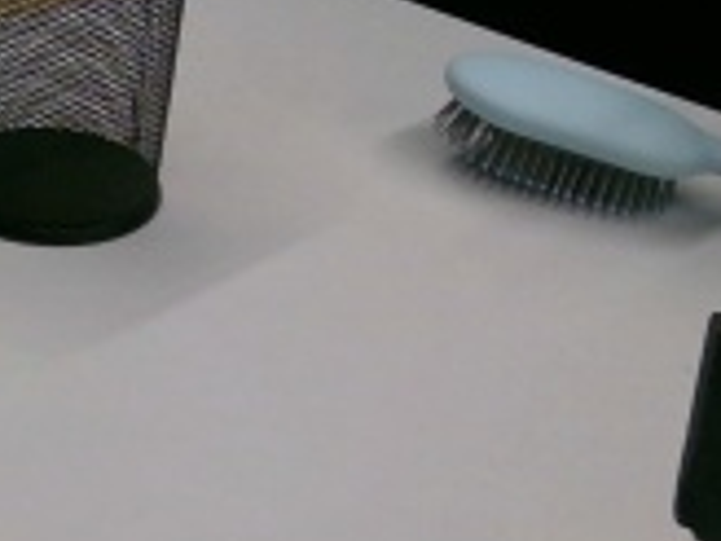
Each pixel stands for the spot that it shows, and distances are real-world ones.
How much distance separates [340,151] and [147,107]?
5.26 inches

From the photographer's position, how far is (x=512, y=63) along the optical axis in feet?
1.514

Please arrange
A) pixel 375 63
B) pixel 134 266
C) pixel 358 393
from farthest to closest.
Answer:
1. pixel 375 63
2. pixel 134 266
3. pixel 358 393

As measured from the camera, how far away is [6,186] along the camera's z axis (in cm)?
31.6

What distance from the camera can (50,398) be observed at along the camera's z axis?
260 millimetres

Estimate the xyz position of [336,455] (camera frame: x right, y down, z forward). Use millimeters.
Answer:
(-7, 52, 267)

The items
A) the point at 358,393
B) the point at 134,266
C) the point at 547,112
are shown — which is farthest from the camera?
the point at 547,112

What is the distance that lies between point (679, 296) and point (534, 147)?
0.330 feet

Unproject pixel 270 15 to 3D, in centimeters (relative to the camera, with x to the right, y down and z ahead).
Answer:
(-5.7, -15.4, 59.5)

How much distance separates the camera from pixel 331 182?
416 mm

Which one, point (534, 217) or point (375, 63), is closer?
point (534, 217)

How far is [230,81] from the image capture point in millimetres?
491

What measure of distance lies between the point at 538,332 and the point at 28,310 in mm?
175

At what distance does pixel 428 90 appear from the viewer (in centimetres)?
53.6

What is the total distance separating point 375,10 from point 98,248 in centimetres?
35.9

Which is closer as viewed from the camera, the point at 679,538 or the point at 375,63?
the point at 679,538

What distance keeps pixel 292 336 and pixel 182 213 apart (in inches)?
3.31

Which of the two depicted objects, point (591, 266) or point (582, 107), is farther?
point (582, 107)

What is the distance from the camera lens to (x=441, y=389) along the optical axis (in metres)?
0.305

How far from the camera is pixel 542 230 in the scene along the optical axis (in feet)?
1.361

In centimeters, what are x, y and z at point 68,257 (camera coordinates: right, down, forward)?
(-10.2, -0.5, 32.3)

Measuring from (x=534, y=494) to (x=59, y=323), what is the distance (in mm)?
152

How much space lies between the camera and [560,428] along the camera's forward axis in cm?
30.1
